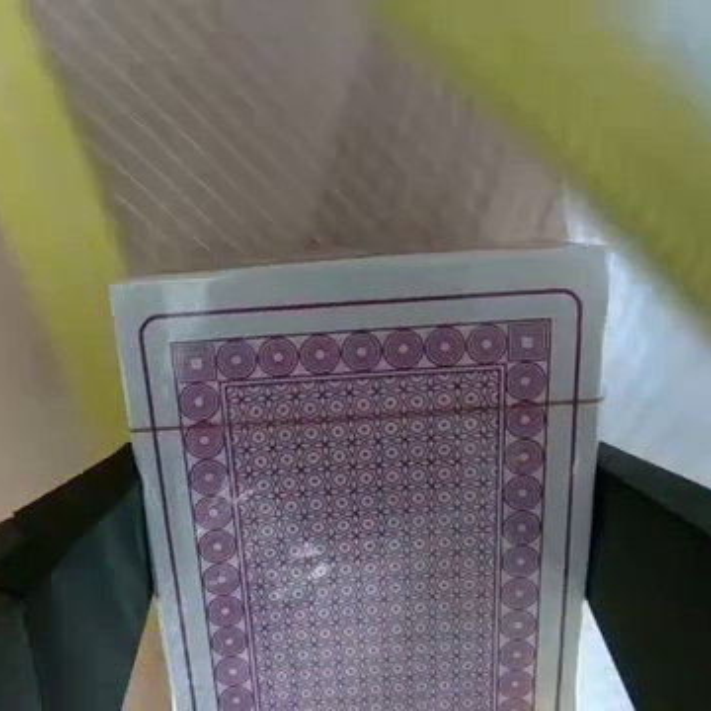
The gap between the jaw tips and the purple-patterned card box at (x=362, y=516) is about 2.4 centimetres.
